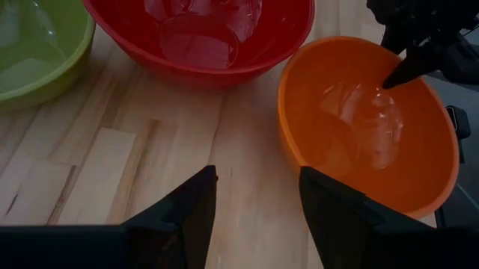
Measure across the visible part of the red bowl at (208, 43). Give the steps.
Actual size ≈ 18.1 cm
Edge pixels: (118, 43), (301, 43)
Apparent size = 301 − 118 = 183 px
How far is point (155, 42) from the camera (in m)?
0.327
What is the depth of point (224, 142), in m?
0.315
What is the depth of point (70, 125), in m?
0.281
